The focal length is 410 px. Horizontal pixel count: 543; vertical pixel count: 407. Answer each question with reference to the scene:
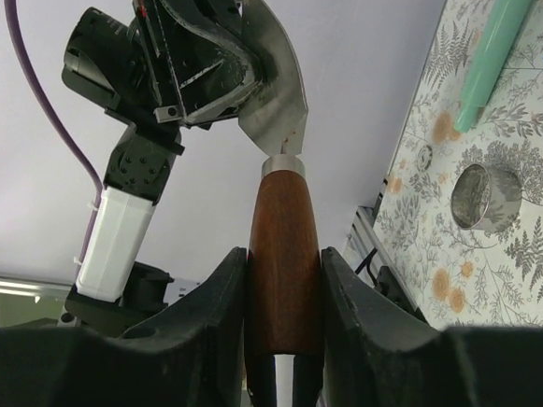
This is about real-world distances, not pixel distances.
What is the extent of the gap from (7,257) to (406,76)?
0.888 meters

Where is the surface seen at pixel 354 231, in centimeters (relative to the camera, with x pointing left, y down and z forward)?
(-17.8, 6.1, 85.9)

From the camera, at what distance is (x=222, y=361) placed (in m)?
0.075

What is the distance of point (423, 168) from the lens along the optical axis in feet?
1.966

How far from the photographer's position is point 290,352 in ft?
0.346

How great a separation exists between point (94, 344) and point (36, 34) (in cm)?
79.9

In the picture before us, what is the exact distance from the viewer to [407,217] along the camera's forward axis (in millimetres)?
624

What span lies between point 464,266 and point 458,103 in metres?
0.221

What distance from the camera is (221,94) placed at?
0.255m

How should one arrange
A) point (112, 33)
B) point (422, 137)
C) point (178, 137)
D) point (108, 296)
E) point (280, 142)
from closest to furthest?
point (280, 142)
point (112, 33)
point (178, 137)
point (108, 296)
point (422, 137)

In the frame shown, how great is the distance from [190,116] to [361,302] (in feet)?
0.698

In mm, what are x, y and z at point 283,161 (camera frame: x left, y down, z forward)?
(-5, -19, 177)

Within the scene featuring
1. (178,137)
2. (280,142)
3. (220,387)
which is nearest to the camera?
(220,387)

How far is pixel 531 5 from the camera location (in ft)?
1.360

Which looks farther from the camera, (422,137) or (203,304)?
(422,137)

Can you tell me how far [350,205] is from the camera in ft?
2.822

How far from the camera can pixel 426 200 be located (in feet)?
1.886

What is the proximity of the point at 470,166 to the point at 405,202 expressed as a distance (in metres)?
0.211

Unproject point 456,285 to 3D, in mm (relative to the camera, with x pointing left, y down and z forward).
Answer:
(-220, 97, 471)

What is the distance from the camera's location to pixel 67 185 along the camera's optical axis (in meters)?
0.800

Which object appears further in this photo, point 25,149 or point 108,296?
point 25,149

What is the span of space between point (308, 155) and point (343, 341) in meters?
0.746

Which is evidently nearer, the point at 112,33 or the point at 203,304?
the point at 203,304
